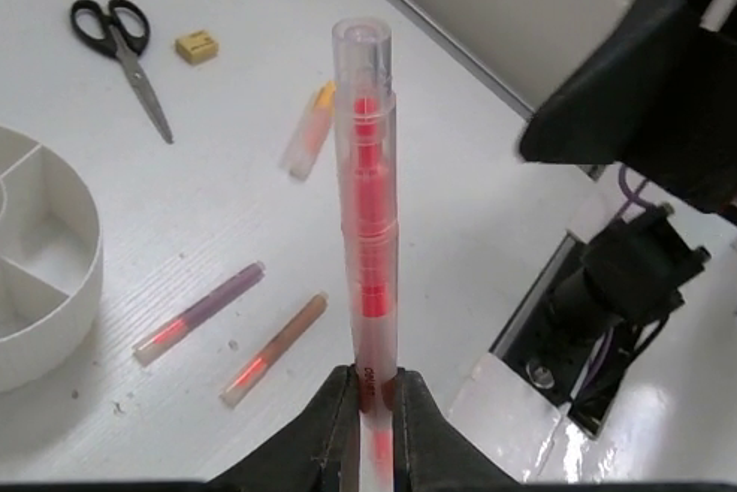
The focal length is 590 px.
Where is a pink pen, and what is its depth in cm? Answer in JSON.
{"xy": [362, 39], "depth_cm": 7.5}
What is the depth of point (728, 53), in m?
0.19
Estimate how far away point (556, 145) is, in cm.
16.4
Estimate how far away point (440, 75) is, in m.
0.68
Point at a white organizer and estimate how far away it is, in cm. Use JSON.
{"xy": [9, 217], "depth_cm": 29.7}
